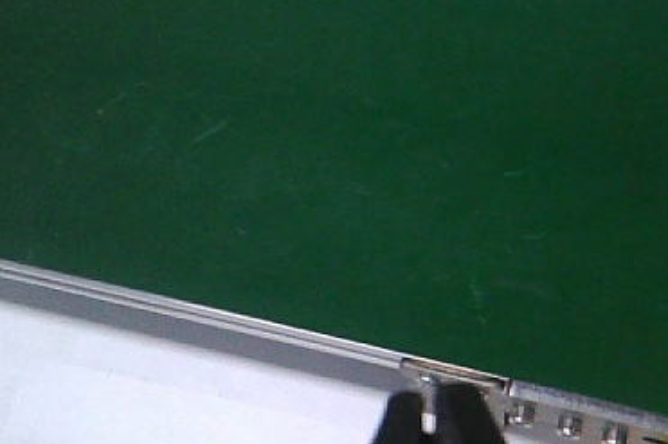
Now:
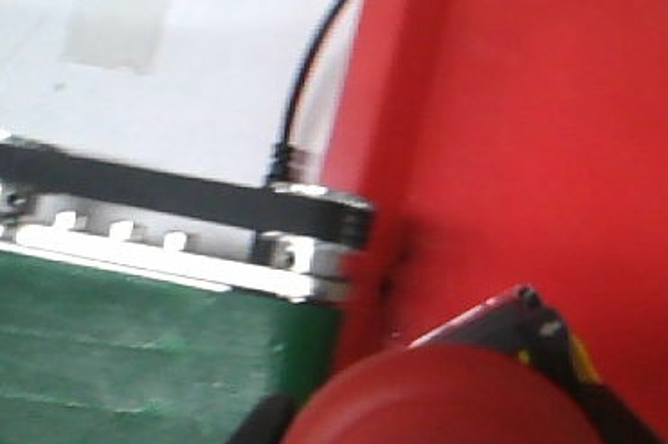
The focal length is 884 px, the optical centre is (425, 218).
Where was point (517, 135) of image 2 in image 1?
out of view
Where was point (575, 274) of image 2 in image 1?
out of view
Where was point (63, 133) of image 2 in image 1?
hidden
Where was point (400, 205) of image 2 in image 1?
out of view
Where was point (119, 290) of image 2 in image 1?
[665, 7]
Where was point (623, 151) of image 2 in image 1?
out of view
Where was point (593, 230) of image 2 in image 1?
out of view
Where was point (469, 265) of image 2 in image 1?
out of view
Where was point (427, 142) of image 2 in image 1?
out of view
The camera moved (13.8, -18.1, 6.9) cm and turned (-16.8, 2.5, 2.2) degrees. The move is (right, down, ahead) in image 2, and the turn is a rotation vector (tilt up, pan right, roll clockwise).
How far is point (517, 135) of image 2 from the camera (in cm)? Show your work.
Match in image 1: out of view, so can't triangulate
Depth: about 28.0 cm
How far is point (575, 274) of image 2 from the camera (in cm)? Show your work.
Match in image 1: out of view, so can't triangulate
Depth: about 27.5 cm
